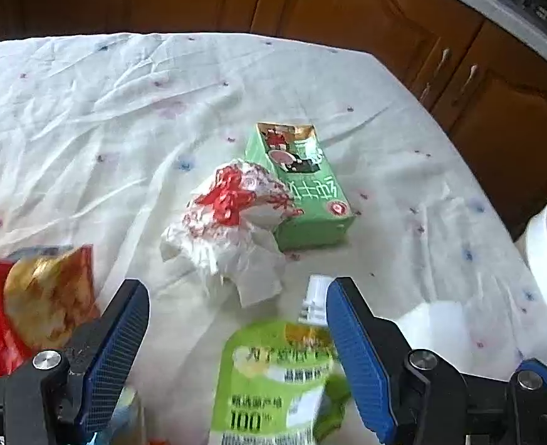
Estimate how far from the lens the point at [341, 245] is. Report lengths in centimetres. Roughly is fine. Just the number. 26
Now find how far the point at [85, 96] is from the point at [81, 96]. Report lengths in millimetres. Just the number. 4
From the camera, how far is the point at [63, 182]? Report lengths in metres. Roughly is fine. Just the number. 0.22
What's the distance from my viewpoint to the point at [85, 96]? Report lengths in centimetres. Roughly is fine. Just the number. 27
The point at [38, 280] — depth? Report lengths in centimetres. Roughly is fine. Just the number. 13
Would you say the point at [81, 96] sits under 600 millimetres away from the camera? yes
